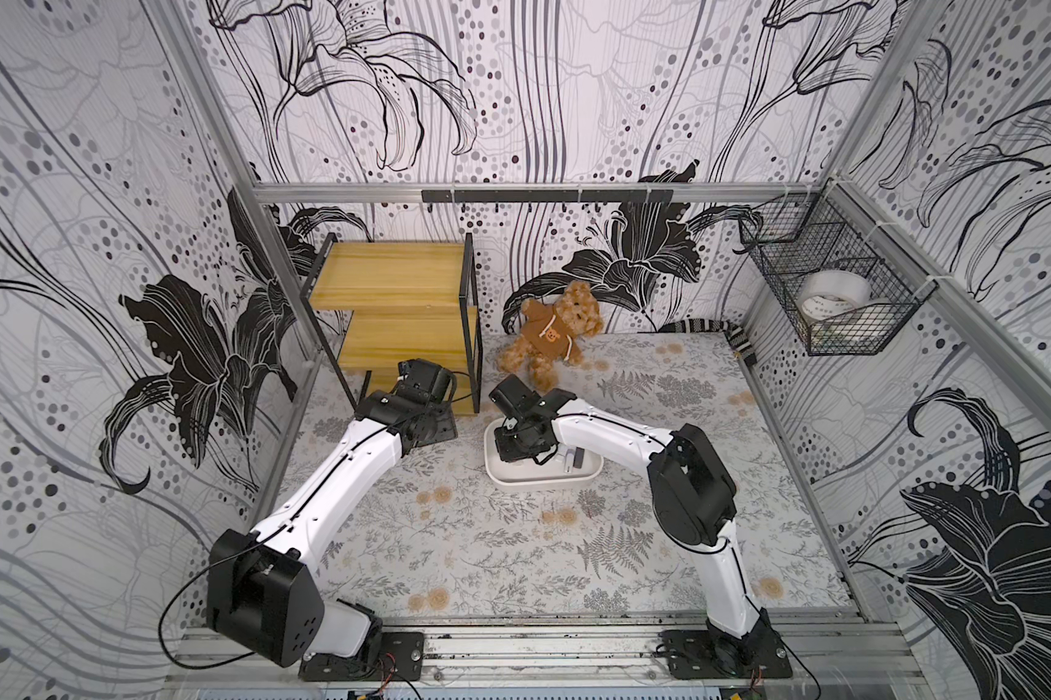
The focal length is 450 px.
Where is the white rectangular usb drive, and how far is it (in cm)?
(575, 536), 88.5 cm
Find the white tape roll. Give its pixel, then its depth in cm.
(827, 292), 72.9 cm
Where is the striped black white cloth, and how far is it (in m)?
(737, 336), 1.231 m
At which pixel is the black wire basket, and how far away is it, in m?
(823, 254), 0.917 m
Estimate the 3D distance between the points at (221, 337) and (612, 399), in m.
0.854
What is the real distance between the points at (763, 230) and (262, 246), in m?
1.147
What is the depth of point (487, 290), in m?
1.166
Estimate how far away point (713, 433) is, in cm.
104.2
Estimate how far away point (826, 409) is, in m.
0.964
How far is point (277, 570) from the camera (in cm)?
40.4
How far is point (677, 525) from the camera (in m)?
0.554
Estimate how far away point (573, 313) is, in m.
1.100
